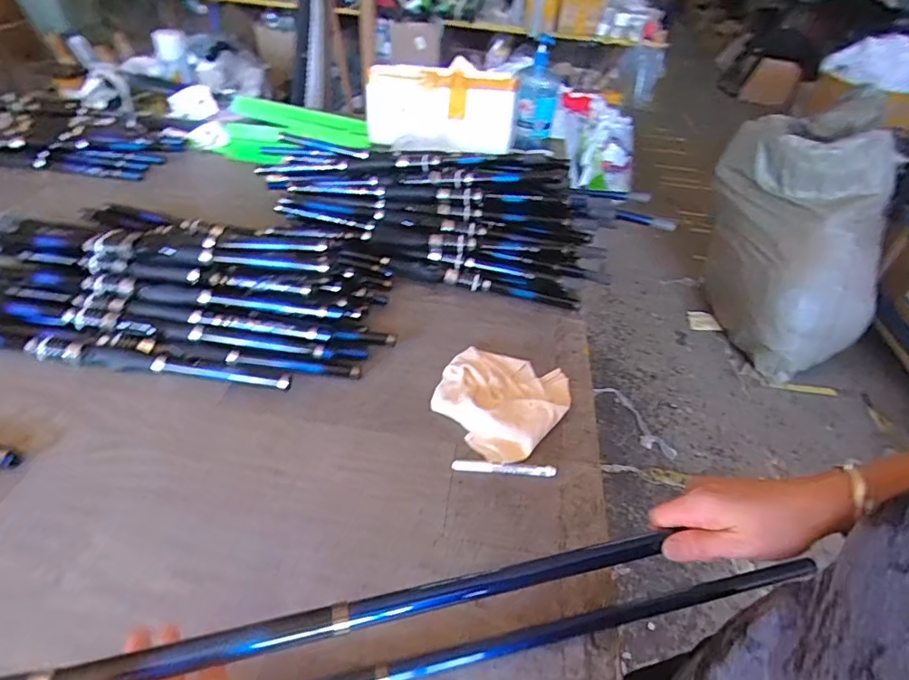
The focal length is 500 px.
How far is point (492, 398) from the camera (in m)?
0.661
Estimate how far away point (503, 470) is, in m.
0.595
